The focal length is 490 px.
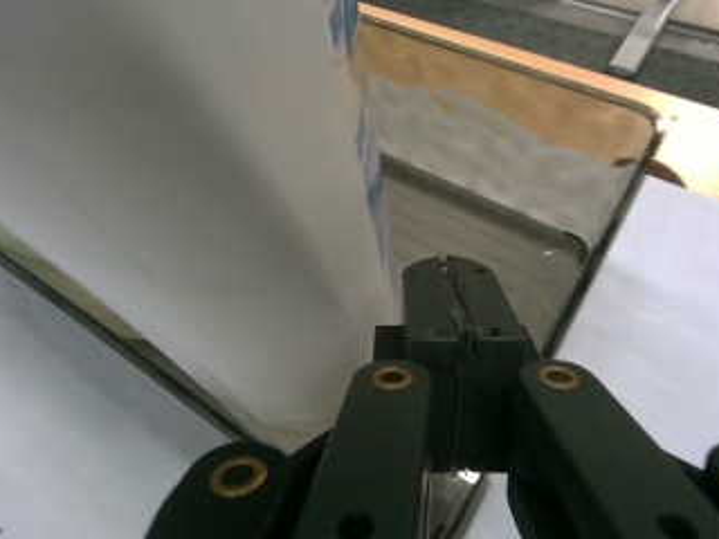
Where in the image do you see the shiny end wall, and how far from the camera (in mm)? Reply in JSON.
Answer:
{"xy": [488, 169], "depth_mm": 219}

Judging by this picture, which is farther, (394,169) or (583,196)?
(394,169)

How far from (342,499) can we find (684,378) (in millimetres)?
183

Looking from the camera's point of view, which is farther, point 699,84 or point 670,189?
point 699,84

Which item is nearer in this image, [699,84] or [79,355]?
[79,355]

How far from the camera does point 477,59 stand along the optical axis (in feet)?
0.590

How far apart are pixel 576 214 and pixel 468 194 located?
53 mm

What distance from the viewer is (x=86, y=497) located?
0.612ft

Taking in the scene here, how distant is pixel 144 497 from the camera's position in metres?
0.184

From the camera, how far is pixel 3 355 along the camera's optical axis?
0.730 feet

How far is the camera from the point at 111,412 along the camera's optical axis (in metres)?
0.202

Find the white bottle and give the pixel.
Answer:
[151,169]

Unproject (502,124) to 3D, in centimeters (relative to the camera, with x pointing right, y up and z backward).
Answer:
(5.9, 5.9, -19.5)

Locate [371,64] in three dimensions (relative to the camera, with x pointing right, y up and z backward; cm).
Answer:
(0.6, 9.0, -21.3)

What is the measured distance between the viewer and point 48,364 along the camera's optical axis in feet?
0.714

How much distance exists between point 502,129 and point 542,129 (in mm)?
18

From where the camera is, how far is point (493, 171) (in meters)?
0.219

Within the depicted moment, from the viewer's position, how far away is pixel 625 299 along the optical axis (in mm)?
199

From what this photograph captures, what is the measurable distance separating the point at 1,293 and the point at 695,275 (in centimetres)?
31.5
